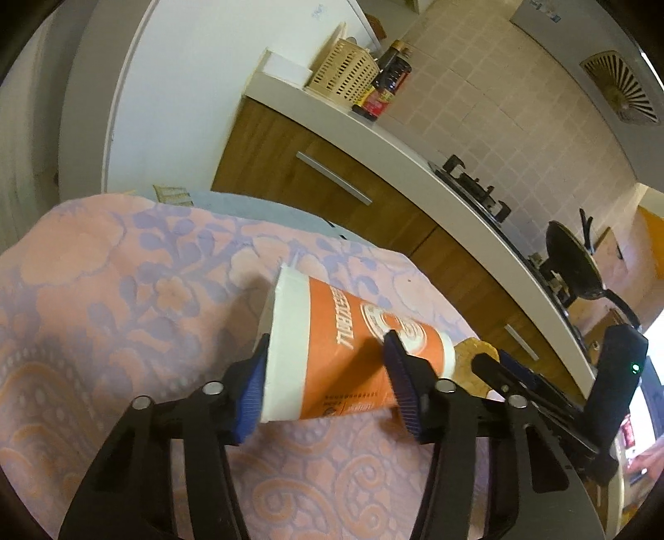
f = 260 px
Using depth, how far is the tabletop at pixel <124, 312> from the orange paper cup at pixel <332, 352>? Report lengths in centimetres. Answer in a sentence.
A straight line from the tabletop at pixel <124, 312> to the orange paper cup at pixel <332, 352> would be 11.8 centimetres long.
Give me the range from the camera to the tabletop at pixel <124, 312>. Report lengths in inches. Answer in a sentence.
Along the camera's viewing axis, the tabletop at pixel <124, 312> is 4.2 inches out.
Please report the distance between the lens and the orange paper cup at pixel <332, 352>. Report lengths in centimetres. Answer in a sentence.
Along the camera's viewing axis, the orange paper cup at pixel <332, 352> is 10.8 centimetres out.
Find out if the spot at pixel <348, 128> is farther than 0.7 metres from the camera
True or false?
False
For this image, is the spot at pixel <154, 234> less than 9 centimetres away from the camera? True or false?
False
